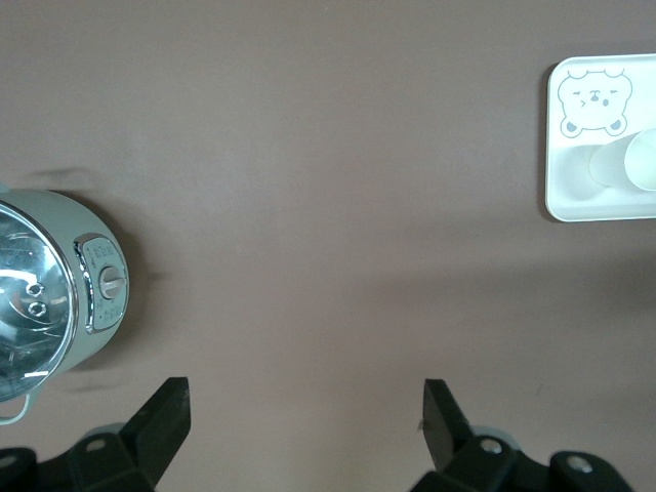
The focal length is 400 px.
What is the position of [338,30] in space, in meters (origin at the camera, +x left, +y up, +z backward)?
(-0.010, 0.296, -0.531)

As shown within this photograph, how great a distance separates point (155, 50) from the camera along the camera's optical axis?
0.531 m

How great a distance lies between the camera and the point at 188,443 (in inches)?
23.82

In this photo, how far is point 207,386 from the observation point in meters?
0.593

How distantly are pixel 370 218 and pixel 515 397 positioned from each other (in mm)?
352

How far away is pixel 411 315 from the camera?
583mm

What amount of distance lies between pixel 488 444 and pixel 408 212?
0.473 meters

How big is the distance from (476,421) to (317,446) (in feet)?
0.808

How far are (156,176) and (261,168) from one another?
14.8 cm

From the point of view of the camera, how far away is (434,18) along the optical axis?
53.1 centimetres

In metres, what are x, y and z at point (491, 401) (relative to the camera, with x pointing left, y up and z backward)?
(-0.244, -0.230, -0.601)

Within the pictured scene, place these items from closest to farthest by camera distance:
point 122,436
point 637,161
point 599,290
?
point 122,436, point 637,161, point 599,290

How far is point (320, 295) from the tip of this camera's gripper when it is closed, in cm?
41.3

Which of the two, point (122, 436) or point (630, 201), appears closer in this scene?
point (122, 436)

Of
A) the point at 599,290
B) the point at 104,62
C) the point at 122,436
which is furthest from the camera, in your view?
the point at 599,290

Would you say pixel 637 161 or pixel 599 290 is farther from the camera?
pixel 599 290

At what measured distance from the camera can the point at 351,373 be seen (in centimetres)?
59.3

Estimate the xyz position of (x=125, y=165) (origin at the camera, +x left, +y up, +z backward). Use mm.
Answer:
(287, 118, -550)

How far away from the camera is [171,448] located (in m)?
0.137

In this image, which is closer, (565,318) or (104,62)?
(104,62)

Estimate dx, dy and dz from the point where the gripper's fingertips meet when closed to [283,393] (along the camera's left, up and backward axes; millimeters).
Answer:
(62, -152, -431)

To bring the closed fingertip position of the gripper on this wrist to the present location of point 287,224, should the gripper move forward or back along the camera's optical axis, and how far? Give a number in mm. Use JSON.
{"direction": "forward", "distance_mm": 399}

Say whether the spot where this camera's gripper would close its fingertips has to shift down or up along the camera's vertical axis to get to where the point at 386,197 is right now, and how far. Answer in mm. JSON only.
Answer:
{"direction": "up", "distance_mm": 137}

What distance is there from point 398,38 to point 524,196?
280mm

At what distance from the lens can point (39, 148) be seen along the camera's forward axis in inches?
21.47

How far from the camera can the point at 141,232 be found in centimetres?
56.2

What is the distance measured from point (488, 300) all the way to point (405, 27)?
400 millimetres
